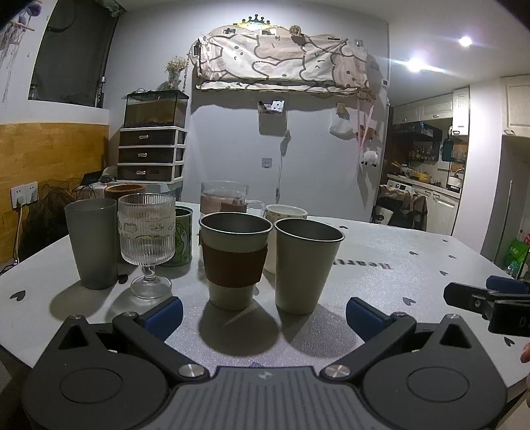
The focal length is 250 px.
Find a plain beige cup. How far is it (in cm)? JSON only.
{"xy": [308, 245], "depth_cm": 26.1}
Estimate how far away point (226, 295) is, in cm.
28.5
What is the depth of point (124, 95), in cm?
116.2
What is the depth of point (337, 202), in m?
1.401
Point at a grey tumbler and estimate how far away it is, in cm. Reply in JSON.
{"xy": [91, 218], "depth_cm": 24.9}
